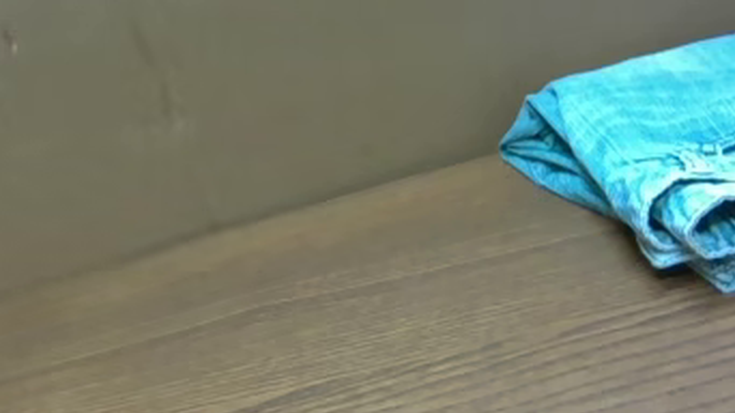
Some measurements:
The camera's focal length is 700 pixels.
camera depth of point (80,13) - 53.2 centimetres
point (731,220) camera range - 37.6 centimetres
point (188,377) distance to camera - 44.1 centimetres
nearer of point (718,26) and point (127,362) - point (127,362)
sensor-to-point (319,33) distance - 56.7 centimetres
